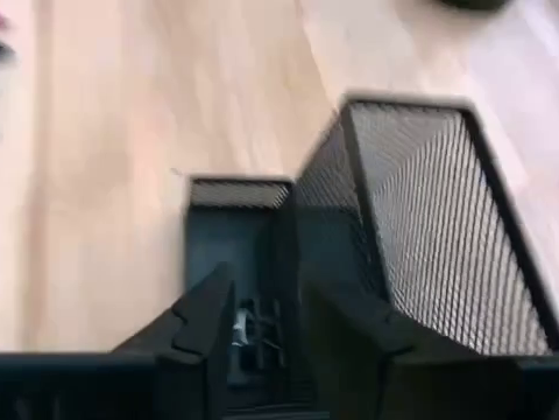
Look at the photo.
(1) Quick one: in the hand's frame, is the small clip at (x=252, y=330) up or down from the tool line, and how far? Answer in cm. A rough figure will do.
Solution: down 7 centimeters
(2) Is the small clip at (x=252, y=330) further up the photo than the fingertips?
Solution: no
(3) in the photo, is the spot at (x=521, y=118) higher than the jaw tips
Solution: yes
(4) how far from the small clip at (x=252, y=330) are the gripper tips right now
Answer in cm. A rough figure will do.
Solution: 9 centimeters
